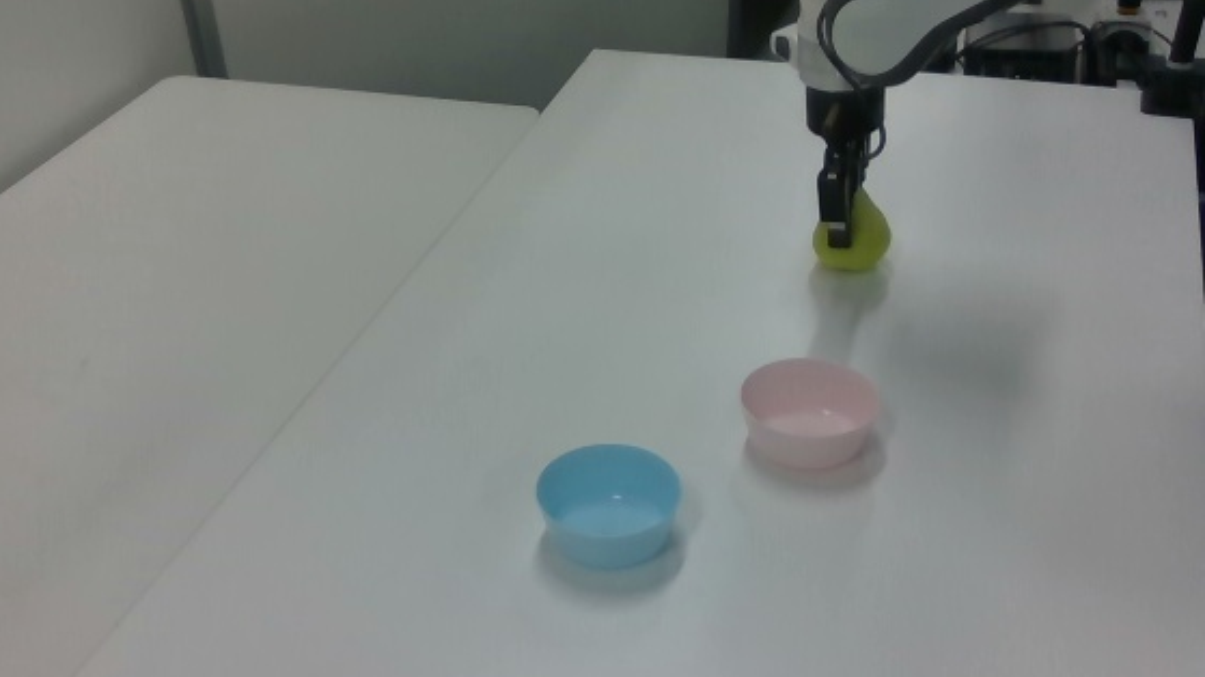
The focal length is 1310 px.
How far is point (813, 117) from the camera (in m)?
1.275
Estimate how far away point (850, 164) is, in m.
1.285
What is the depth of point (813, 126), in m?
1.281
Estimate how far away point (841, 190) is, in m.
1.271
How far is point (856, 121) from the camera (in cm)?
125.5
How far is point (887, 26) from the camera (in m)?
1.063
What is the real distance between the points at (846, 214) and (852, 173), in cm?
4.4
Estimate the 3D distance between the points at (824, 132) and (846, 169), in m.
0.043
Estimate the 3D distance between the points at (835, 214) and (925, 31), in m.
0.273
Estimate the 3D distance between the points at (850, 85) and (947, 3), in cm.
19.5
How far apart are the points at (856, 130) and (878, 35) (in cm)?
19.8
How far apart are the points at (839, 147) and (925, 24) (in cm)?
23.1
